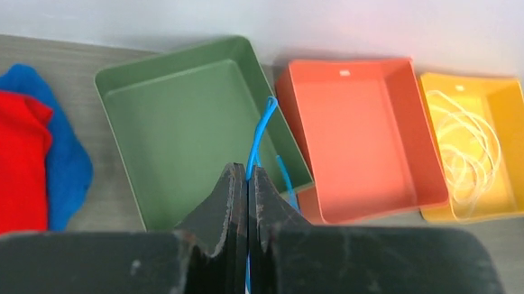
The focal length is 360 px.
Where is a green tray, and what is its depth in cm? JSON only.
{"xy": [184, 110], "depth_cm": 43.6}
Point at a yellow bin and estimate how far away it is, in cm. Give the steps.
Position in the image: (479, 114)
Edges: (480, 78), (482, 219)
Size in the image = sqrt((482 - 480)^2 + (219 - 78)^2) = 141 px
Real size: about 20.8 cm
Depth = focal length * real size / size in the image = 360 * 20.8 / 141 = 53.1 cm
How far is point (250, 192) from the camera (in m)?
0.106
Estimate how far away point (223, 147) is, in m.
0.436
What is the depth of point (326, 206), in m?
0.456
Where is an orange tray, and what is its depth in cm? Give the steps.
Position in the image: (356, 117)
Edges: (345, 61), (377, 216)
Size in the image = sqrt((377 - 345)^2 + (216 - 61)^2) = 158 px
Real size: about 20.8 cm
Depth = focal length * real size / size in the image = 360 * 20.8 / 158 = 47.4 cm
